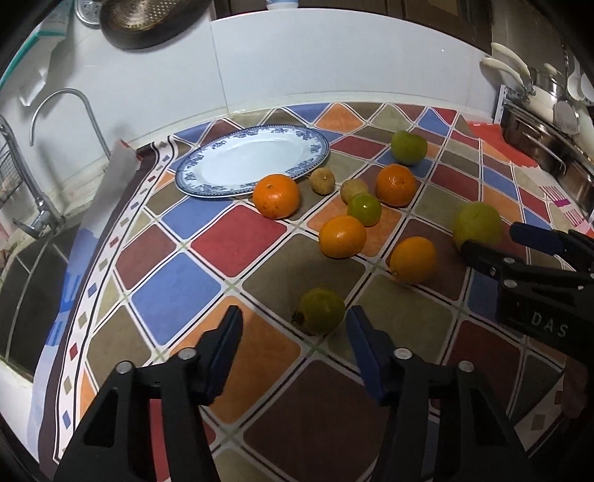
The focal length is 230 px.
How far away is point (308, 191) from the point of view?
23.2 cm

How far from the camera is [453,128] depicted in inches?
14.25

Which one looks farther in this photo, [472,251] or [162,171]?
[162,171]

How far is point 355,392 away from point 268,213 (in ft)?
0.504

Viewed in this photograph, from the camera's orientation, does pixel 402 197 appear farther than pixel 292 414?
Yes

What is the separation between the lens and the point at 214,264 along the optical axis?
0.180 m

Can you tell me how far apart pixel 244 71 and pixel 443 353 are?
0.469 meters

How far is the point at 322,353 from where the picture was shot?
0.126 meters

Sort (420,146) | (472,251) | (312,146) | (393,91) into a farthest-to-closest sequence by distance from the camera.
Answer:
(393,91), (312,146), (420,146), (472,251)

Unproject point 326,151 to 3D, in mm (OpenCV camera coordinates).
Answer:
(41, -125, 264)

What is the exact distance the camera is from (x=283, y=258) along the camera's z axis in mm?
177

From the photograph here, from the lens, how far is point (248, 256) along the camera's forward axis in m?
0.181

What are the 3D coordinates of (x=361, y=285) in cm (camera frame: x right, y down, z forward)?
(4.7, 2.3, 15.4)

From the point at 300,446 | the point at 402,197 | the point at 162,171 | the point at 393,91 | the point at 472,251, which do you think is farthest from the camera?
the point at 393,91

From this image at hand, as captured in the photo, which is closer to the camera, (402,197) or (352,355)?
(352,355)

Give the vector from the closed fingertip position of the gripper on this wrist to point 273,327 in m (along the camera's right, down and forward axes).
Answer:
(-0.013, 0.014, 0.010)

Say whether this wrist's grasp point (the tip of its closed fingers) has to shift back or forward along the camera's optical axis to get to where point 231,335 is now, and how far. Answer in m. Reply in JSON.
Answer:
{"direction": "back", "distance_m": 0.037}

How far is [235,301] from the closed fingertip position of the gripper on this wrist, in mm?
48

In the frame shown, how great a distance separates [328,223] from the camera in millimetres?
163

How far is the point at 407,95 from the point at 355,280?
462mm

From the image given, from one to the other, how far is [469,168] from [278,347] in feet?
1.173

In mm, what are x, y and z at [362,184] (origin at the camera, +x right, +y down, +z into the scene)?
(63, -63, 199)

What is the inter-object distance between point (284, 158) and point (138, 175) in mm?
282

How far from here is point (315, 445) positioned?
3.49 inches

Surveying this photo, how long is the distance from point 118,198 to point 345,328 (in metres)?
0.393

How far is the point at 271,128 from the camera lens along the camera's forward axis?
0.350 m

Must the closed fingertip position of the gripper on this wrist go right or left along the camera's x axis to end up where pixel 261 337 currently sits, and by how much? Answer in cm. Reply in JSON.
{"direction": "left", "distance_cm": 2.0}
